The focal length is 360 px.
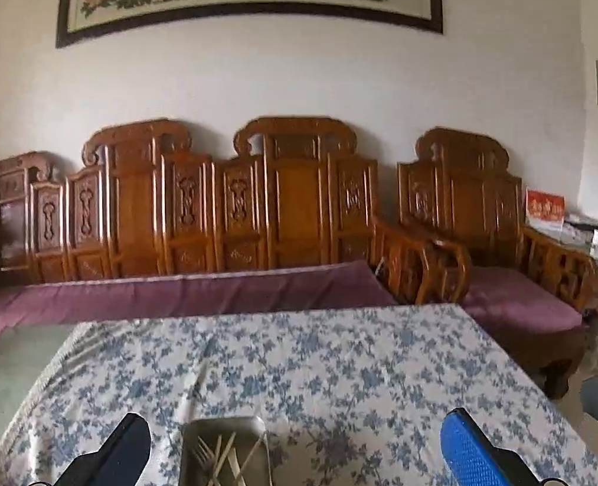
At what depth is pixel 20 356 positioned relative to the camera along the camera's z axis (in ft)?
2.20

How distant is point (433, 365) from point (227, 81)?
53.12 inches

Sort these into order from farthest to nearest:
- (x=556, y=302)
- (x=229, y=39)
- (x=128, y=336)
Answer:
(x=229, y=39) > (x=556, y=302) > (x=128, y=336)

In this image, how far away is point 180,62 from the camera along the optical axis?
139.4 centimetres

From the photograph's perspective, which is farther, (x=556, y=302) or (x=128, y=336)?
(x=556, y=302)

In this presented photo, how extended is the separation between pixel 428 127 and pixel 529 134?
2.034 ft

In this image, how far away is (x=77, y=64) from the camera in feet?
4.33

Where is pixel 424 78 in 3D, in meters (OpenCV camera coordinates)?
(0.571, -0.787, 1.504)

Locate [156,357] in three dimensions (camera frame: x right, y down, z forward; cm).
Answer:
(-30.8, 23.6, 70.7)

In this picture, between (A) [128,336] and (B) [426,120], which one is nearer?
(A) [128,336]

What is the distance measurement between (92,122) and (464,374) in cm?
170.2

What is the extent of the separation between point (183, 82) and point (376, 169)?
0.92 meters

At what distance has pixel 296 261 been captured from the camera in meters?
1.53

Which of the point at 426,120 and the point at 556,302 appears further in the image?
the point at 426,120

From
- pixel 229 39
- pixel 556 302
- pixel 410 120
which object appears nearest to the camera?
pixel 556 302

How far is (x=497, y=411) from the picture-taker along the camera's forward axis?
0.54m

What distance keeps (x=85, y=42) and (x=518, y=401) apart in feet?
6.67

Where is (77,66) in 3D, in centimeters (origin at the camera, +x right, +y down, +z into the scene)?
(-100.2, -88.2, 132.4)

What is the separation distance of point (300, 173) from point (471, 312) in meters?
0.87

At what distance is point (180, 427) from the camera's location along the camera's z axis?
1.693 feet

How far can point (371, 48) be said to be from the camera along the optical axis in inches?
57.25

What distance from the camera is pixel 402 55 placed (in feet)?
4.82

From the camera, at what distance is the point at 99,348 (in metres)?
0.72
